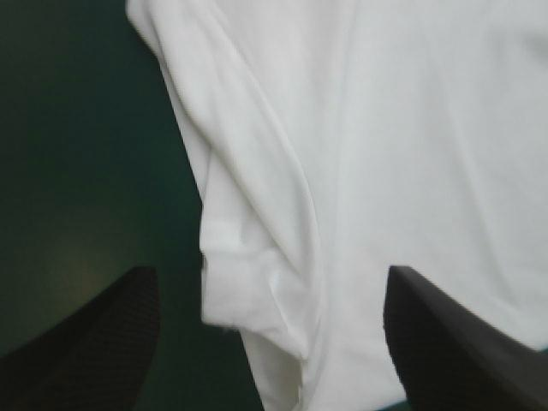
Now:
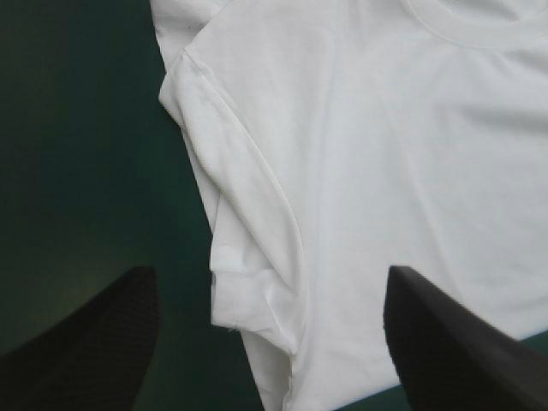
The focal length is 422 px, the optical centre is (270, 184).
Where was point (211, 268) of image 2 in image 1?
[201, 247]
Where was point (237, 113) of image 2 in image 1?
[234, 40]
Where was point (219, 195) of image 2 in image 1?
[210, 151]
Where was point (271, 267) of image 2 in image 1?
[276, 246]
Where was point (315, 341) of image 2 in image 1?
[330, 338]
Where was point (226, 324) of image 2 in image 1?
[221, 323]
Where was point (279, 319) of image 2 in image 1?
[287, 315]
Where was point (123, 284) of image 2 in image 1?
on the gripper
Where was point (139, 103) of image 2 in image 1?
[99, 22]
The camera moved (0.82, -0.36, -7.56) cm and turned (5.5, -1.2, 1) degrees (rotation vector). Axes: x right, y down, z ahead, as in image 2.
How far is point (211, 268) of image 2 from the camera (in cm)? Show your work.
Same point in image 1: (201, 247)
Lens distortion: small
With the camera's turn undone = (201, 247) rotated by (-5.5, 1.2, -1) degrees = (210, 290)
Parallax in y = 290 - 268 = 22 px
Pixels from centre = 290 - 184 = 106 px
Depth = (focal length · move down - pixels from centre · move ahead) / parallax = (422 · (-0.36) - 106 · (-7.56)) / 22 = (-151.92 - (-801.36)) / 22 = 649.44 / 22 = 29.5 cm
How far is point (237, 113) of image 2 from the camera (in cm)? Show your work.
Same point in image 1: (234, 40)
Lens distortion: small
With the camera's turn undone = (234, 40) rotated by (-5.5, 1.2, -1) degrees = (242, 85)
Parallax in y = 85 - 113 = -28 px
Pixels from centre = 85 - 184 = -99 px
Depth = (focal length · move down - pixels from centre · move ahead) / parallax = (422 · (-0.36) - (-99) · (-7.56)) / (-28) = (-151.92 - 748.44) / (-28) = -900.36 / (-28) = 32.2 cm
